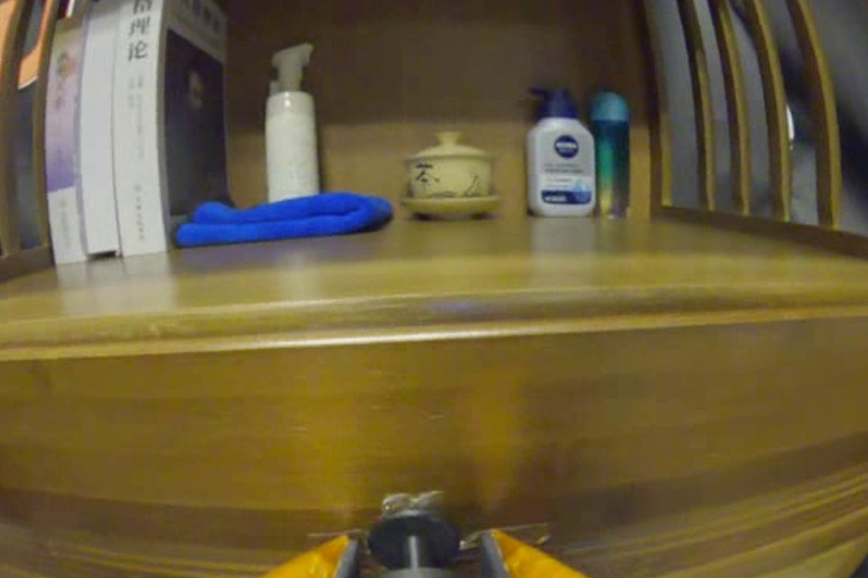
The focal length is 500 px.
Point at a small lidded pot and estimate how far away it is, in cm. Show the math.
Location: (451, 173)
Edge pixels: (407, 175), (493, 175)
Size in the image = 493 - 407 = 86 px
True size ~ 6.8 cm
Depth = focal length * true size / size in the image = 500 * 6.8 / 86 = 39.5 cm
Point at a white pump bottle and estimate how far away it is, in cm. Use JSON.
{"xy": [292, 126], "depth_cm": 37.5}
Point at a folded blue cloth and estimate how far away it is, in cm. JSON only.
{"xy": [285, 220], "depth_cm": 31.2}
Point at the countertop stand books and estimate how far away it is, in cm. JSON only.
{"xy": [142, 134], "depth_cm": 26.9}
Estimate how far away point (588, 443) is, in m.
0.137
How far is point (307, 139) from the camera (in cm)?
38.6
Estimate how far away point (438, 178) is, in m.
0.370
